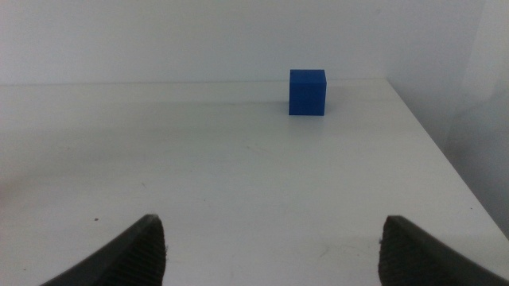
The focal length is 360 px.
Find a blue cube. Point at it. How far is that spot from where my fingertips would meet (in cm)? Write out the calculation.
Where the fingertips would meet: pixel (271, 241), depth ~ 11.9 cm
Blue cube: pixel (307, 92), depth ~ 49.6 cm
Forward = object depth - fingertip depth = 49.6 - 11.9 = 37.7 cm
Right of the fingertips ~ 7.3 cm
Down from the fingertips ~ -10.4 cm
Straight-line distance = sqrt(forward**2 + right**2 + down**2) = sqrt(37.7**2 + 7.3**2 + (-10.4)**2) = 39.8 cm
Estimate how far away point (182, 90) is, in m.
0.622
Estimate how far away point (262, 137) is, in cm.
46.8
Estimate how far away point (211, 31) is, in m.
0.604
